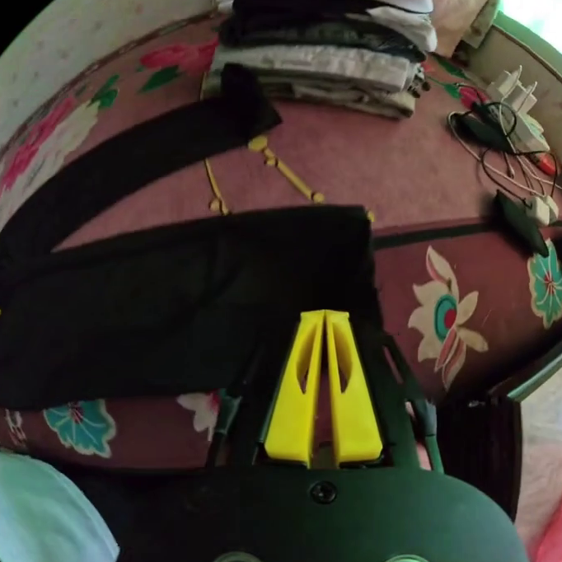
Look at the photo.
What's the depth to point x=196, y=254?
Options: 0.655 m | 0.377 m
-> 0.377 m
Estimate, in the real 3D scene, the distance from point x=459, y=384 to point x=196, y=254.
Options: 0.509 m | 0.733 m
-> 0.509 m
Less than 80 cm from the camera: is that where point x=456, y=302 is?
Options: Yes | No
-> Yes
